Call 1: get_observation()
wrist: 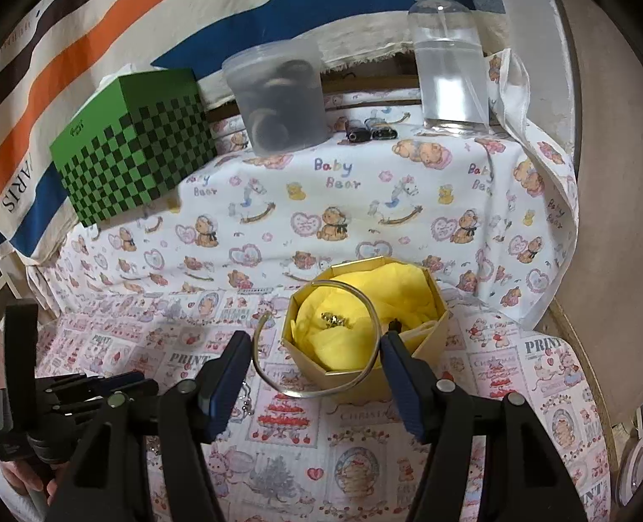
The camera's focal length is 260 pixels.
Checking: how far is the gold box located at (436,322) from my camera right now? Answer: Judging by eye, the gold box located at (436,322) is 153mm from the camera.
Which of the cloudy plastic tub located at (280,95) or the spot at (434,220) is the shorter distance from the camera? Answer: Between the spot at (434,220) and the cloudy plastic tub located at (280,95), the nearer to the camera turns out to be the cloudy plastic tub located at (280,95).
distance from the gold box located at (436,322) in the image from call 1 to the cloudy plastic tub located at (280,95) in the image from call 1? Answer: Taking depth into account, the gold box located at (436,322) in the image from call 1 and the cloudy plastic tub located at (280,95) in the image from call 1 are 214mm apart.
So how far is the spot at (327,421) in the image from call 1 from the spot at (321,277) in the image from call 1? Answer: The estimated distance from the spot at (321,277) in the image from call 1 to the spot at (327,421) in the image from call 1 is 126mm.
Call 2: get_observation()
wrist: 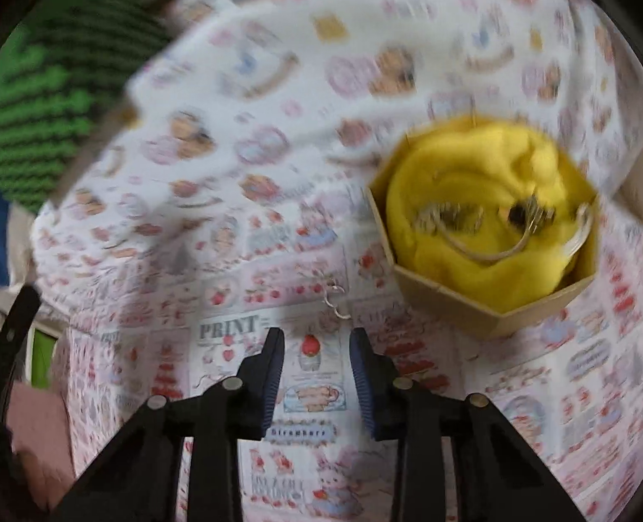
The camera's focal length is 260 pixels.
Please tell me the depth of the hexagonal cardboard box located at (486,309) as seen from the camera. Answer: The distance between the lens and the hexagonal cardboard box located at (486,309) is 75mm.
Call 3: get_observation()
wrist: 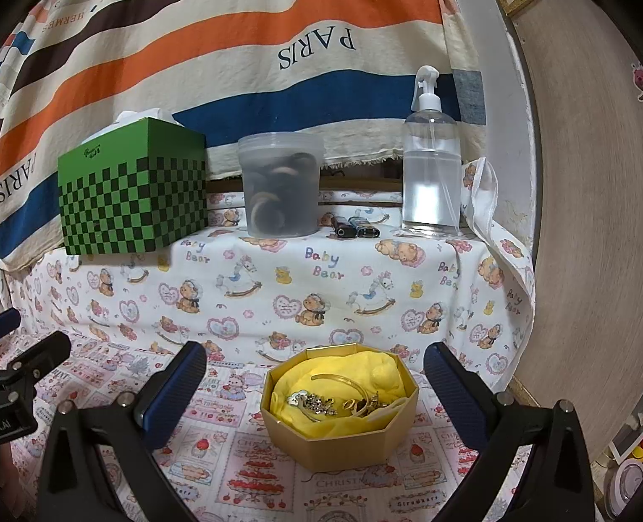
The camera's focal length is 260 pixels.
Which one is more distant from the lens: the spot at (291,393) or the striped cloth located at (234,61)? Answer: From the camera's viewpoint, the farther of the spot at (291,393) and the striped cloth located at (234,61) is the striped cloth located at (234,61).
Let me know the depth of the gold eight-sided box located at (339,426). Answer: The estimated depth of the gold eight-sided box located at (339,426) from the camera is 142mm.
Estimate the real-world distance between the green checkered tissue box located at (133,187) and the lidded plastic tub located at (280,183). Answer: The distance from the green checkered tissue box located at (133,187) to the lidded plastic tub located at (280,183) is 147mm.
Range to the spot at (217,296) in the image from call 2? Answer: From where the picture was taken, the spot at (217,296) in the image from call 2 is about 177mm away.
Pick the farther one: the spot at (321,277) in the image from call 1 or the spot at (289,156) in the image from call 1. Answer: Between the spot at (289,156) in the image from call 1 and the spot at (321,277) in the image from call 1, the one that lies farther from the camera is the spot at (321,277) in the image from call 1.
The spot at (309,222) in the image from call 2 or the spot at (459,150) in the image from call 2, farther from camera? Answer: Of the spot at (309,222) in the image from call 2 and the spot at (459,150) in the image from call 2, the camera is farther from the spot at (309,222) in the image from call 2.
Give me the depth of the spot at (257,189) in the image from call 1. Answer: Judging by eye, the spot at (257,189) in the image from call 1 is 221mm from the camera.
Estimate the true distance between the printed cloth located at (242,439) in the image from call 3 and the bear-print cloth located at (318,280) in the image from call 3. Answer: The estimated distance from the bear-print cloth located at (318,280) in the image from call 3 to the printed cloth located at (242,439) in the image from call 3 is 159mm.
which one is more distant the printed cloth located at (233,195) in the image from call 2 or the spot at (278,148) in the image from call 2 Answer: Between the printed cloth located at (233,195) in the image from call 2 and the spot at (278,148) in the image from call 2, the greater distance from the camera belongs to the printed cloth located at (233,195) in the image from call 2.
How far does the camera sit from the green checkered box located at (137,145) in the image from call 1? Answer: The camera depth at the green checkered box located at (137,145) in the image from call 1 is 169mm.
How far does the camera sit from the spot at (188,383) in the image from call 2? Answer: The spot at (188,383) in the image from call 2 lies at roughly 152mm from the camera.
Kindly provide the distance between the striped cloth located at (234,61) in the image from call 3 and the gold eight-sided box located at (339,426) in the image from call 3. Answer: The vector from the striped cloth located at (234,61) in the image from call 3 to the gold eight-sided box located at (339,426) in the image from call 3 has a length of 406mm.
